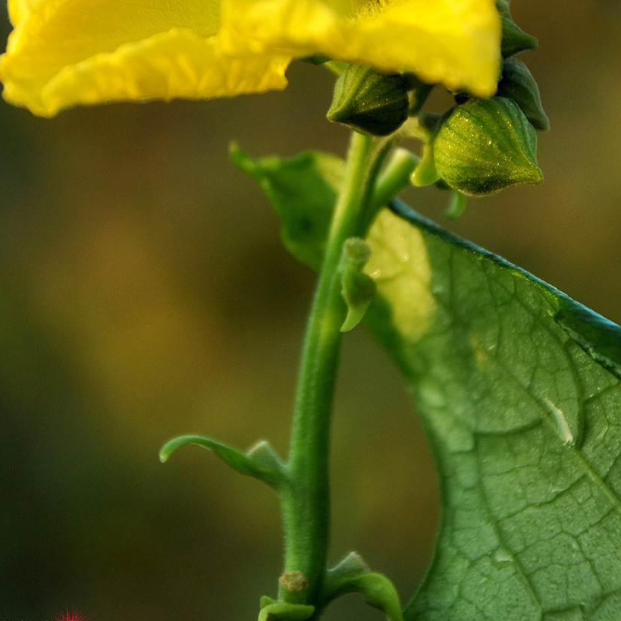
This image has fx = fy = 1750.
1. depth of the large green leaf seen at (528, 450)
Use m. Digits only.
0.189
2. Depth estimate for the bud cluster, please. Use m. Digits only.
0.172
